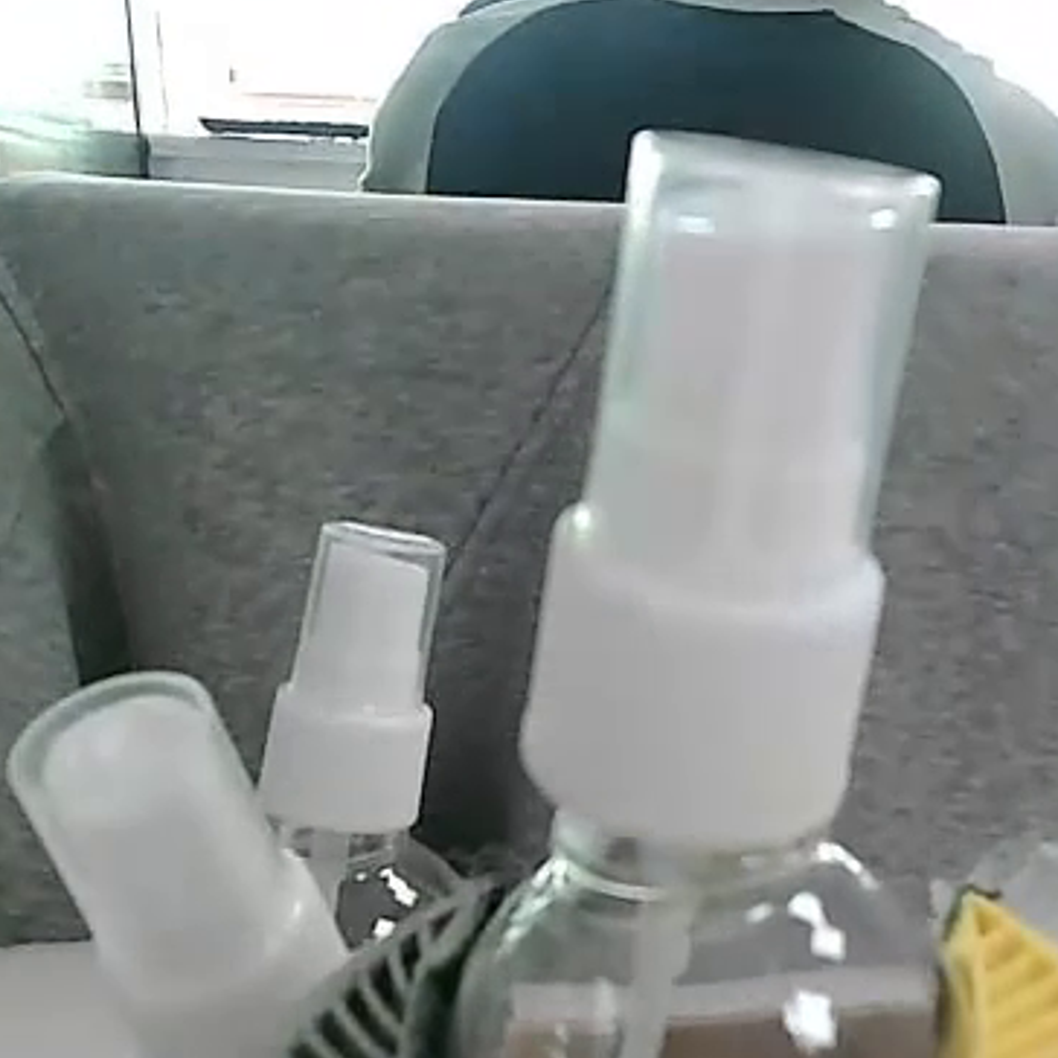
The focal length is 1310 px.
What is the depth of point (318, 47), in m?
2.119
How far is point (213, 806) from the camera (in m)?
0.130
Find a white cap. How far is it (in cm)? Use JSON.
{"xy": [710, 620], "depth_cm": 8.3}
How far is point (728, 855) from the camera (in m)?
0.091
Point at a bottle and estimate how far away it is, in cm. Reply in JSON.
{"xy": [213, 925], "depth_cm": 13.0}
